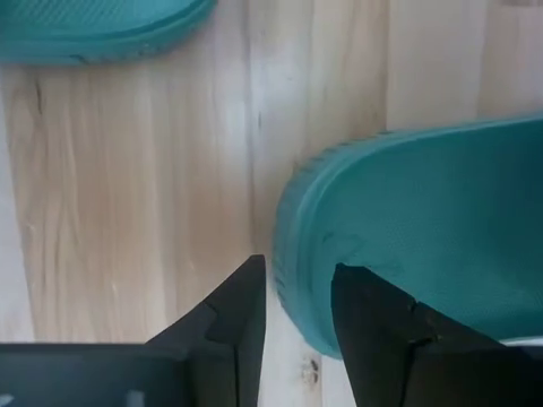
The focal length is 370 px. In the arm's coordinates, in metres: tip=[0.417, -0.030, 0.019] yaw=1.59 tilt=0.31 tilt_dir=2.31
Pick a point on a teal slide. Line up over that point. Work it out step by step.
Teal slide: pixel (27, 32)
Going straight down, the gripper lands at: (287, 258)
Gap right in the picture ≈ -0.068 m
Gap up in the picture ≈ 0.063 m
Picture right, in the arm's axes = (cos(yaw), sin(yaw)) = (cos(1.59), sin(1.59)) = (-0.019, 1.000)
Picture up, in the arm's axes = (-sin(yaw), cos(yaw)) = (-1.000, -0.019)
Move = gap right × picture right + gap up × picture up = -0.068 × (-0.019, 1.000) + 0.063 × (-1.000, -0.019) = (-0.062, -0.069) m
Target = tip + move = (0.417, -0.030) + (-0.062, -0.069) = (0.355, -0.099) m
Distance to move = √((-0.062)² + (-0.069)²) = 0.093 m
Already lined up (within 0.02 m)? 0.093 ≥ 0.02, so no
